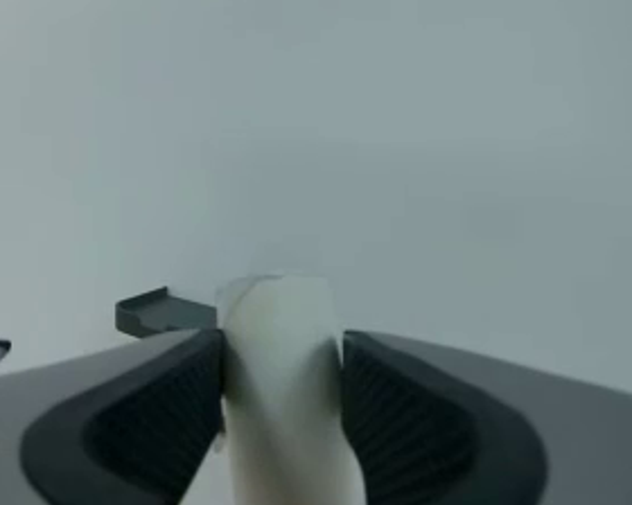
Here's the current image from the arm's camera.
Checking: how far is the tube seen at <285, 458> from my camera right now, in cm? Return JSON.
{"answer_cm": 12.1}
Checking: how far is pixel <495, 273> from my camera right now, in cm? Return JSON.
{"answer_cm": 29.6}
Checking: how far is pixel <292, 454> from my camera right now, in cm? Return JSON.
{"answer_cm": 12.0}
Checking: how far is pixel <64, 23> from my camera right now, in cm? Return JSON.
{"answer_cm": 34.2}
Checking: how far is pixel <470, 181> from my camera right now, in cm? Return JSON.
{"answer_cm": 29.1}
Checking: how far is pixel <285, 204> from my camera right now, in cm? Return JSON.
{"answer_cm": 31.8}
